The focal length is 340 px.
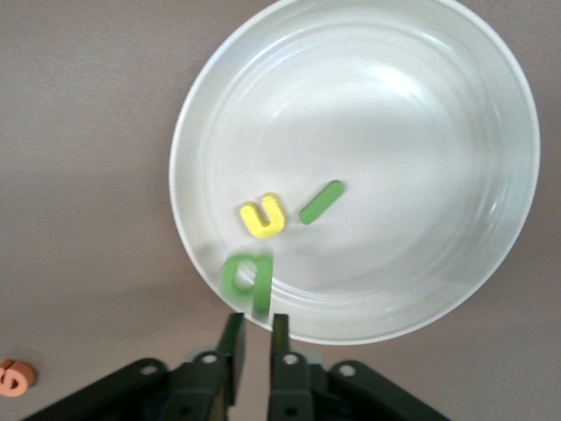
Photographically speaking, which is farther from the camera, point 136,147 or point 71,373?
point 71,373

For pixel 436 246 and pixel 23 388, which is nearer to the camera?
pixel 436 246

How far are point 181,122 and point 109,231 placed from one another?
94mm

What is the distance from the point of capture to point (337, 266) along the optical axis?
0.719ft

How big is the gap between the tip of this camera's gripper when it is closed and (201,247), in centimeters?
6.0

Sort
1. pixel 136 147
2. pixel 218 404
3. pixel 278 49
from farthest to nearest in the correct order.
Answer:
pixel 136 147, pixel 278 49, pixel 218 404

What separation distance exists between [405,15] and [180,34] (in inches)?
4.56

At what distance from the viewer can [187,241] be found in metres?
0.19

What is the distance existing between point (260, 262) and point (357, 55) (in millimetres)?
128

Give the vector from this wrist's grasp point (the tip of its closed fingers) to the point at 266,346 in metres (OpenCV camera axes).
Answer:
(-0.001, 0.037, 0.080)

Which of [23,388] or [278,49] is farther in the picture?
[23,388]

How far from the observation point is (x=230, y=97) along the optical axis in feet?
0.59

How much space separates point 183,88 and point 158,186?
60 millimetres

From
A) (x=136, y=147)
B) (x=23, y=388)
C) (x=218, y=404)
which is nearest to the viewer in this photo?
(x=218, y=404)

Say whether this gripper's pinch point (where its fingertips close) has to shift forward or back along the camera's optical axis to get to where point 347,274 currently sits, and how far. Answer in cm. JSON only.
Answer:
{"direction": "forward", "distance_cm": 5.8}

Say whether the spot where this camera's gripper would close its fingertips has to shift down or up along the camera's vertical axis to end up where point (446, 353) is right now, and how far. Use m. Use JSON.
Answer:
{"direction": "down", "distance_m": 0.044}

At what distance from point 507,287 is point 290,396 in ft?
0.68

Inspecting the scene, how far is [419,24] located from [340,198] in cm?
9.9

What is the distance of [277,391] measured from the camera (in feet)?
0.32

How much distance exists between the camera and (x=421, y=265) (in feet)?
0.71

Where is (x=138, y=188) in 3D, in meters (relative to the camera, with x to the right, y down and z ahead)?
(-0.087, -0.014, 0.205)

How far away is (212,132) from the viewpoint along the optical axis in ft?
0.61

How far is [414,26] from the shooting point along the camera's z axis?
16.7 cm

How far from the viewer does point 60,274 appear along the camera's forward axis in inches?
8.72

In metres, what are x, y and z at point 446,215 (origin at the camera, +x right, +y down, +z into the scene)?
(0.101, 0.002, 0.208)

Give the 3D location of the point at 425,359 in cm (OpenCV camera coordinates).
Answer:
(10.6, 10.9, 25.0)

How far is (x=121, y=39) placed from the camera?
0.18 metres
